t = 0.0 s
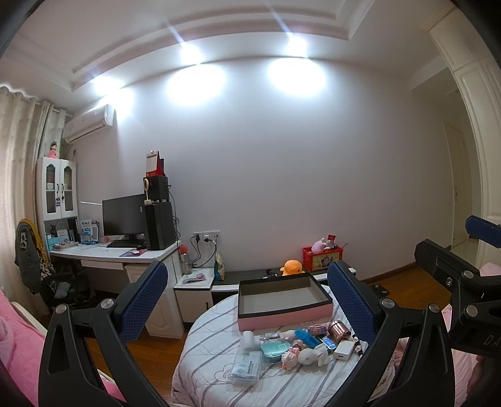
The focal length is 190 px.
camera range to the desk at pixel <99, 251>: 1.31 m
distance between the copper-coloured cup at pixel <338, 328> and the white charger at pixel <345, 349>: 0.07 m
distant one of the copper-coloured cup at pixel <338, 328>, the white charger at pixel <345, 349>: the copper-coloured cup
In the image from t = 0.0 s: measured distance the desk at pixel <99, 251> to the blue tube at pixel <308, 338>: 1.72 m
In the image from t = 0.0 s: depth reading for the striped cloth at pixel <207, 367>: 0.32 m
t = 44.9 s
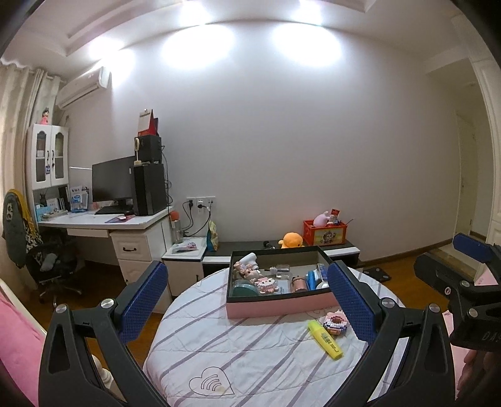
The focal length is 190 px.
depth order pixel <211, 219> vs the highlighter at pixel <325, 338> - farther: pixel <211, 219>
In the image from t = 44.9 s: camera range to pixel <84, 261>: 1.74 m
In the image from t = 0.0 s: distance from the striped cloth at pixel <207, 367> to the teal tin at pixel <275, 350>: 0.16 m
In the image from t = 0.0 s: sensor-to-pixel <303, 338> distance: 0.36 m
